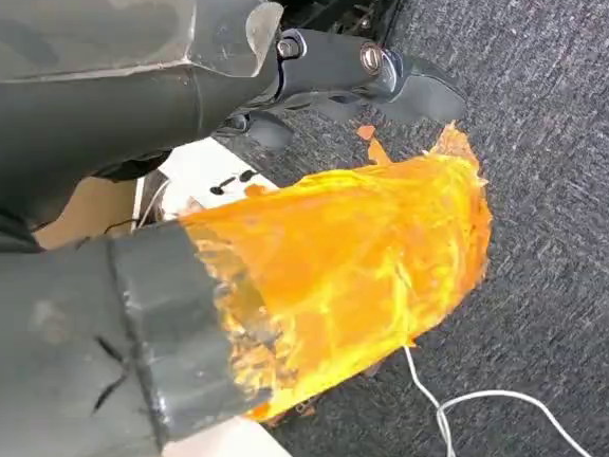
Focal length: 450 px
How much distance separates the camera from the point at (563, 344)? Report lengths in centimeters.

approx. 60 centimeters

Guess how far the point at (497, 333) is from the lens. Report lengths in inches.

approx. 25 inches

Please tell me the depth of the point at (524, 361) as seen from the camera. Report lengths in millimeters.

approx. 634 millimeters

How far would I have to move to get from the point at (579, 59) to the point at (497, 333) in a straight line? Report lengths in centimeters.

approx. 39 centimeters

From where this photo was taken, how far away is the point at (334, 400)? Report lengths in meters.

approx. 0.87 meters

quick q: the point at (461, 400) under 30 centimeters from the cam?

no

